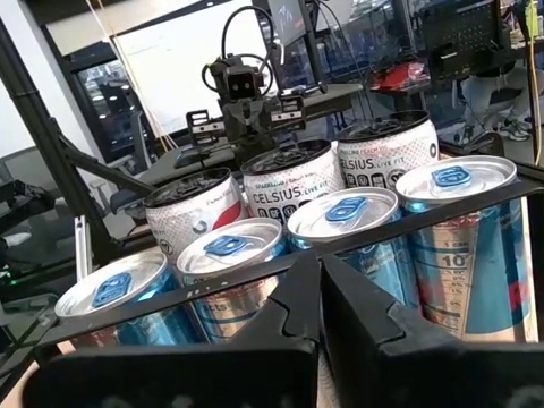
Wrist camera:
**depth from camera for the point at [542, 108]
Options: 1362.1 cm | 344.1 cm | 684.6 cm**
344.1 cm

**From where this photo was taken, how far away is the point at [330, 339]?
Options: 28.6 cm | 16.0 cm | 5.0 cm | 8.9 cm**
8.9 cm

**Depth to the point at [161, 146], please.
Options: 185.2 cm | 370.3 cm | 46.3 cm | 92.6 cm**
370.3 cm

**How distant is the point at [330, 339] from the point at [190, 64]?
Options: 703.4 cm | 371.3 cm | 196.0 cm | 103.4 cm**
371.3 cm

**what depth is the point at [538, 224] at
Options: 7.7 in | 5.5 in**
5.5 in

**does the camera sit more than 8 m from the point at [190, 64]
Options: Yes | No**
No

